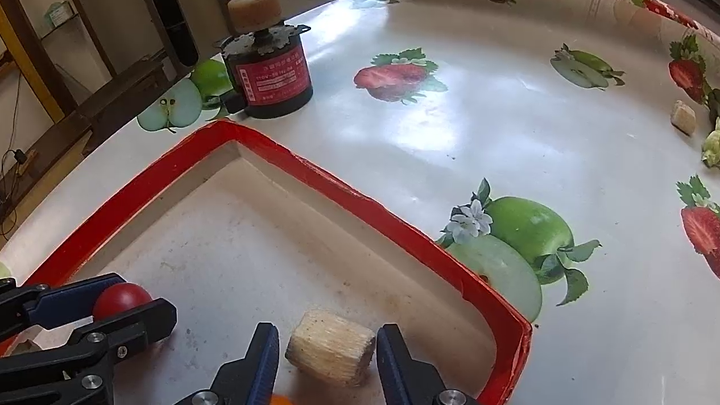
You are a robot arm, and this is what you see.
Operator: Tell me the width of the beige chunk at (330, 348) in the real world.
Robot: approximately 2.8 cm
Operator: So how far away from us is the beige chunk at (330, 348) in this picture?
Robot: approximately 11.1 cm
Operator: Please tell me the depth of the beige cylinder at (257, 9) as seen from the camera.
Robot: approximately 18.1 cm
